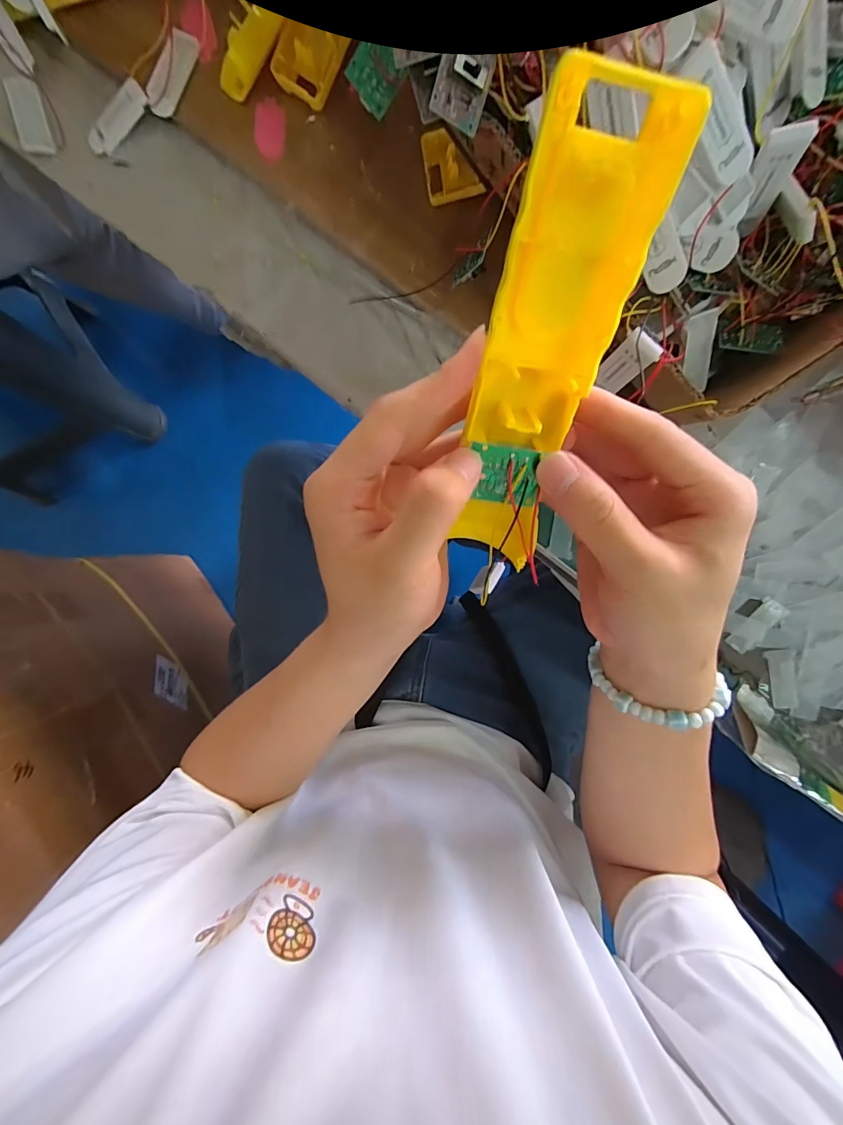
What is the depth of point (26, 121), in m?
0.307
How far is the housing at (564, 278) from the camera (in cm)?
15.4
